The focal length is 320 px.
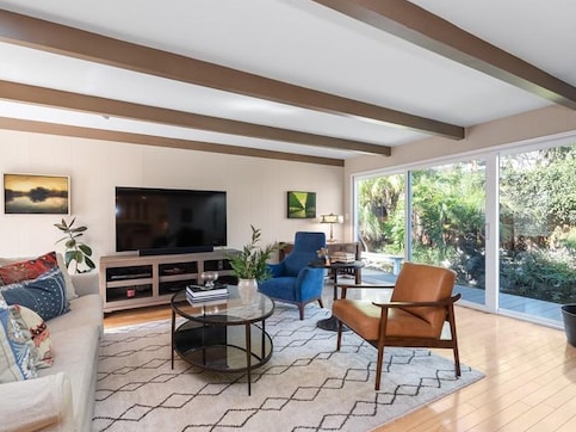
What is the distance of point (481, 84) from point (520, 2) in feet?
3.92

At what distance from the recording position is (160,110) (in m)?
3.48

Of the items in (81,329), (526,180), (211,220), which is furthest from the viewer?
(211,220)

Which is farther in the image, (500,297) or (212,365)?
(500,297)

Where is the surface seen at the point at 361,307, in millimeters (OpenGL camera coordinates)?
(591, -733, -2581)

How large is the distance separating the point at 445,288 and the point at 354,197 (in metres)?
4.05

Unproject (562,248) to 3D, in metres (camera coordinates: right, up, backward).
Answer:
(2.97, -0.36, -3.55)

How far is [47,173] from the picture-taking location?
3.95 metres

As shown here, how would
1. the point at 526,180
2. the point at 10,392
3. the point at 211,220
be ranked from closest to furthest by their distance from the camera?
1. the point at 10,392
2. the point at 526,180
3. the point at 211,220

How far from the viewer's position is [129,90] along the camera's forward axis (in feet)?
9.77

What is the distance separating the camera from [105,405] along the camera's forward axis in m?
1.96

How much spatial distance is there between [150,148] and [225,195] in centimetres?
127

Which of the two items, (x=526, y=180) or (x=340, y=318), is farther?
(x=526, y=180)

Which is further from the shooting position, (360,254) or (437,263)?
(360,254)

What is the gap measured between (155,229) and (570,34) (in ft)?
14.7

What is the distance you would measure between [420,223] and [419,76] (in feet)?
8.96

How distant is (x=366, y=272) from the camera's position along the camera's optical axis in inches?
238

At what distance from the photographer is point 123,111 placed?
3243mm

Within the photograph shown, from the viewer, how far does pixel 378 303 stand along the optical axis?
7.31ft

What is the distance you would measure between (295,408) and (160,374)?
1.08 metres

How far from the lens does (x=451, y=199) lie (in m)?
4.62

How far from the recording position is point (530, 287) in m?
3.82

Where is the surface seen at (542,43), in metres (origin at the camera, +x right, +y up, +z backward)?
(1.79, 1.21, -2.32)
